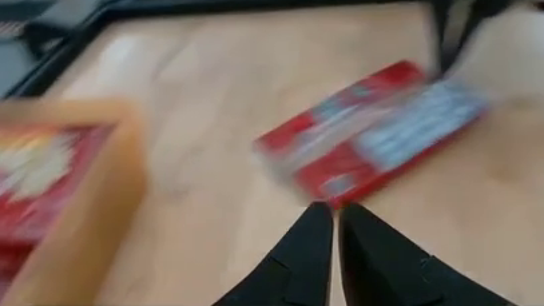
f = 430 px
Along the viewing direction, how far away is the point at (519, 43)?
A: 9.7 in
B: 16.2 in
B
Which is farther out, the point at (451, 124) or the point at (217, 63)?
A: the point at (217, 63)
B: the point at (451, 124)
A
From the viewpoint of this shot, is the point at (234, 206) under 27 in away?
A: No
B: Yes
B
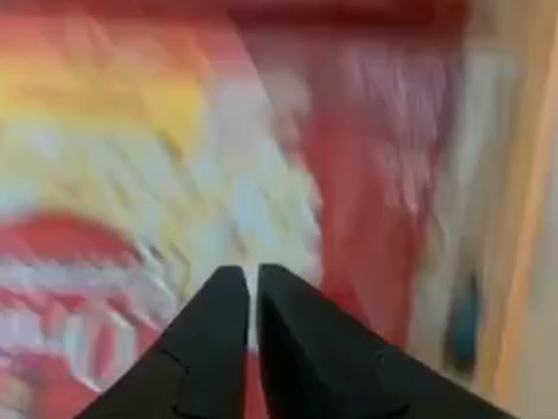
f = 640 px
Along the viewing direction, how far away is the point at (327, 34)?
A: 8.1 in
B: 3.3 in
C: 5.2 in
C
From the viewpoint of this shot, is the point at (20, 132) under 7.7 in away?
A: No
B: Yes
B
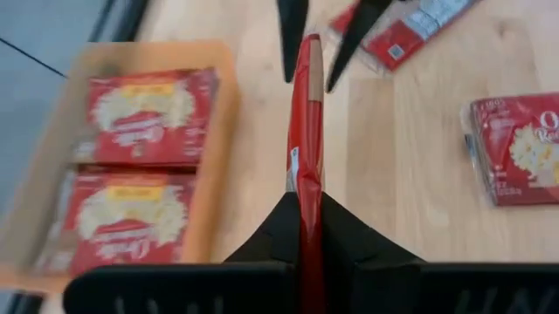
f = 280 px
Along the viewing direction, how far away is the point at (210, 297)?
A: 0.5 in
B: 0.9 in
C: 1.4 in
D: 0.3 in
C
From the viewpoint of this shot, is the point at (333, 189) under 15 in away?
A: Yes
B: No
A
